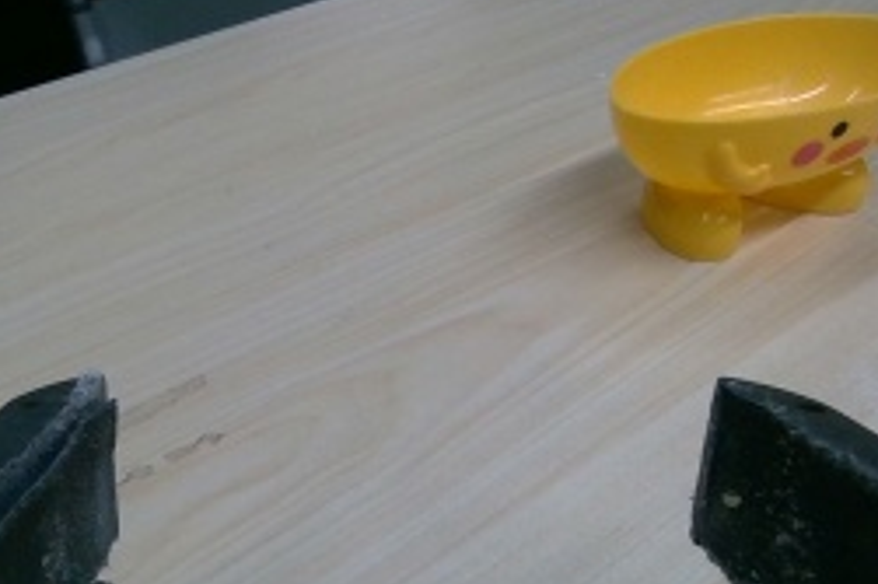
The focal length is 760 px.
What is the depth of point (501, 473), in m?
0.221
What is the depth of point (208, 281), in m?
0.302
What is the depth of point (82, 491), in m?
0.086
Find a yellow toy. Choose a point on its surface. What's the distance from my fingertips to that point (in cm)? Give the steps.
Where the fingertips would meet: at (404, 421), depth ≈ 11.4 cm
Yellow toy: at (722, 120), depth ≈ 24.1 cm
Forward = object depth - fingertip depth = 24.1 - 11.4 = 12.7 cm
Right of the fingertips ≈ 11.2 cm
Down from the fingertips ≈ -8.7 cm
Distance = √(forward² + right² + down²) = √(12.7² + 11.2² + (-8.7)²) = 19.0 cm
